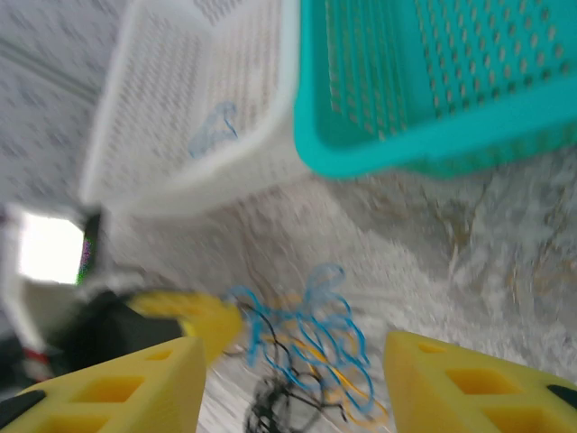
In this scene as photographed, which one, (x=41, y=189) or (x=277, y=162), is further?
(x=41, y=189)

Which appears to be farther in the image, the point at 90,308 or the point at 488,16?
the point at 488,16

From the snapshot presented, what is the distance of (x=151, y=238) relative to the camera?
1.430ft

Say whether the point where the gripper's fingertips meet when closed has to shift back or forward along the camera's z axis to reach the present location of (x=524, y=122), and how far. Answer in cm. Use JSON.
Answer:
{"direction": "forward", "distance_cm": 2.0}

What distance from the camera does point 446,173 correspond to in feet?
0.69

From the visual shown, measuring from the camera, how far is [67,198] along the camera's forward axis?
0.68 metres

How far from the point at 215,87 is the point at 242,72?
0.157ft

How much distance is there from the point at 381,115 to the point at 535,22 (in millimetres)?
115

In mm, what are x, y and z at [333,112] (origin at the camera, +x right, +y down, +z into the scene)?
(23, -55, 186)

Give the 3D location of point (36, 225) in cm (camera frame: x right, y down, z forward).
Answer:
(-12.7, 0.4, 17.4)

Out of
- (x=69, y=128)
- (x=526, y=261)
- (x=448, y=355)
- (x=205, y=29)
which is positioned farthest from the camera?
(x=69, y=128)

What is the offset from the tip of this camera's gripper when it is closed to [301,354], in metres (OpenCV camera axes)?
(0.008, 0.065, 0.164)

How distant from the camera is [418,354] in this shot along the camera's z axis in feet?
0.25

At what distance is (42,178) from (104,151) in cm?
47.0

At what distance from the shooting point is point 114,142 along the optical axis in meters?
0.36

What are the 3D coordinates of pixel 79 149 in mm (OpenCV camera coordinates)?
(-434, -140, 722)

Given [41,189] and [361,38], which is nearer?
[361,38]

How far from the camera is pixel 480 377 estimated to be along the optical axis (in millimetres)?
71

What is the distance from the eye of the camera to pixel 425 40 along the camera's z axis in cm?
27.2

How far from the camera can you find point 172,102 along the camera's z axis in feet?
1.39

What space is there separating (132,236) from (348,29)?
375 mm

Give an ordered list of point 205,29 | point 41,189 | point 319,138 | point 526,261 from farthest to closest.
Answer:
point 41,189 → point 205,29 → point 526,261 → point 319,138

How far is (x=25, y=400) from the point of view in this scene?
6.2 cm

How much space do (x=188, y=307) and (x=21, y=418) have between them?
0.16 m

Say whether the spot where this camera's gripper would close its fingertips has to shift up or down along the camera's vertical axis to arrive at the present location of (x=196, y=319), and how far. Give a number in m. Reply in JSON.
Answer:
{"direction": "down", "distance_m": 0.022}

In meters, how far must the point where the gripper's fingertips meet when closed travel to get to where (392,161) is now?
0.08

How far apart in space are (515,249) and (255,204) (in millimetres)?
215
